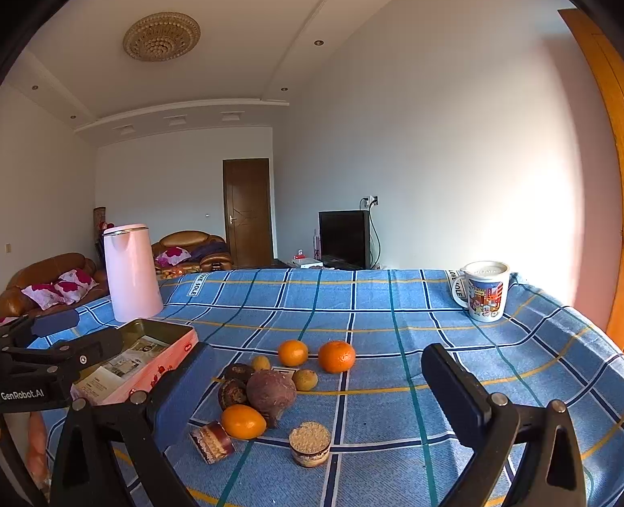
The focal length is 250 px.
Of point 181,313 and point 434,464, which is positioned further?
point 181,313

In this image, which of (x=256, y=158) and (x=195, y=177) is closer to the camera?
(x=195, y=177)

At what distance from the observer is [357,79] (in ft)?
5.933

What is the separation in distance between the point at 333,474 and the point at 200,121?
4.703 metres

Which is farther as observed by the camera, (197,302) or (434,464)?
(197,302)

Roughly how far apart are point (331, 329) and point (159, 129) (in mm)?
4747

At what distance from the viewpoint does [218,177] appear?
417.9cm

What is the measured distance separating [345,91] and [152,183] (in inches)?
139.55

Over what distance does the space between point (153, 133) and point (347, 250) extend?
4176 mm

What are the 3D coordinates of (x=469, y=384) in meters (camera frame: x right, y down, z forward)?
(0.056, 0.046, 0.066)

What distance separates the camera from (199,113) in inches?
128.42

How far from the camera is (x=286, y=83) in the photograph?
287.6cm

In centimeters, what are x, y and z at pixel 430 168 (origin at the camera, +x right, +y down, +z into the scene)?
(70.5, -52.5, 130.8)

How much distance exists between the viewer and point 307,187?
10.115 ft

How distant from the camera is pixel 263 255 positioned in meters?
4.735

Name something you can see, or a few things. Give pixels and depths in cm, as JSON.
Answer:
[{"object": "printed mug", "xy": [484, 292], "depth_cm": 35.7}, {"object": "blue checked tablecloth", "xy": [396, 310], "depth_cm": 45.8}, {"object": "large purple-brown fruit", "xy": [270, 390], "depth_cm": 20.3}]

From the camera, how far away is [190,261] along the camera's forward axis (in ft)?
10.864

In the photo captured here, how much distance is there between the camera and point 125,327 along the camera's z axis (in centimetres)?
32.0
